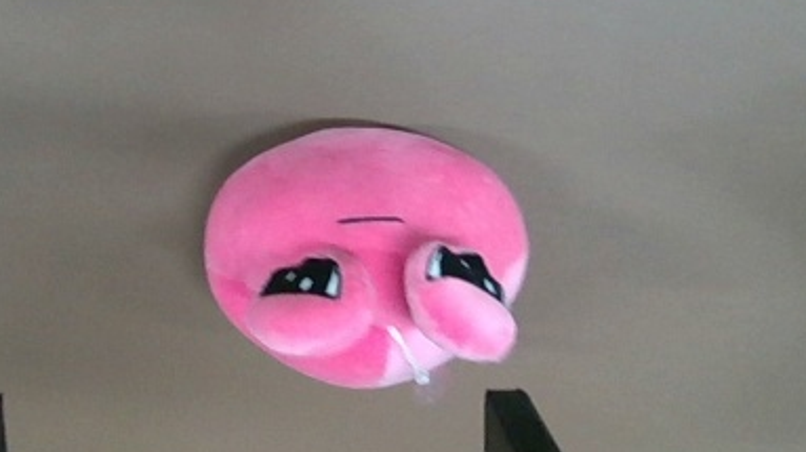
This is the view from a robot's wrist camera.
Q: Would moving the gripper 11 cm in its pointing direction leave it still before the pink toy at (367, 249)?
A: yes
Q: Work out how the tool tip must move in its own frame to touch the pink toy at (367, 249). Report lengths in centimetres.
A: 4.8 cm right, then 4.1 cm down, then 25.3 cm forward
